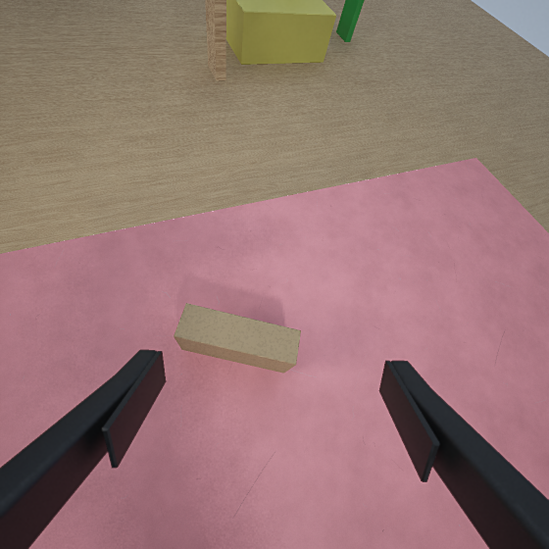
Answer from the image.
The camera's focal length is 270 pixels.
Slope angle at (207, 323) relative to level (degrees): 0°
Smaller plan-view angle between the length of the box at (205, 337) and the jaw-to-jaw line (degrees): 9°
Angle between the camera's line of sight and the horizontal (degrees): 61°
